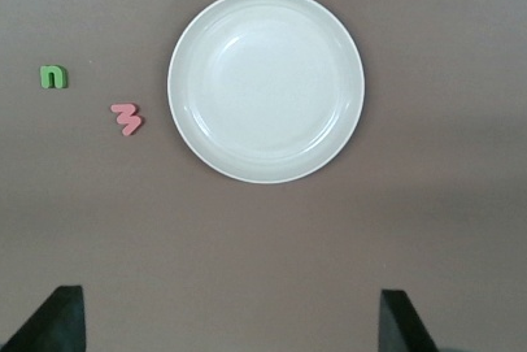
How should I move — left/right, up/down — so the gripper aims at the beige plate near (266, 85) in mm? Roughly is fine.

12 millimeters right and 51 millimeters up, then it's aligned.

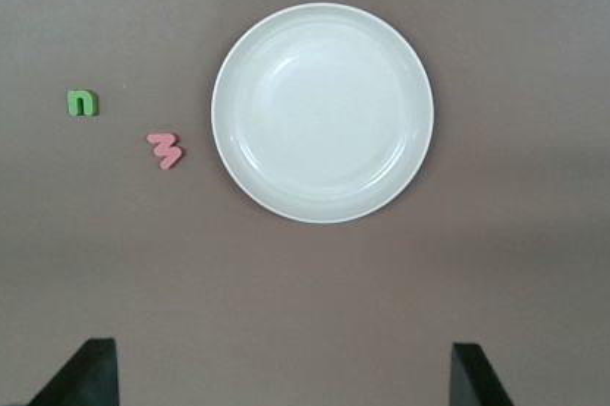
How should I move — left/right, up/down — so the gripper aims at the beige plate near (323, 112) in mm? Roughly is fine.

12 millimeters right and 51 millimeters up, then it's aligned.

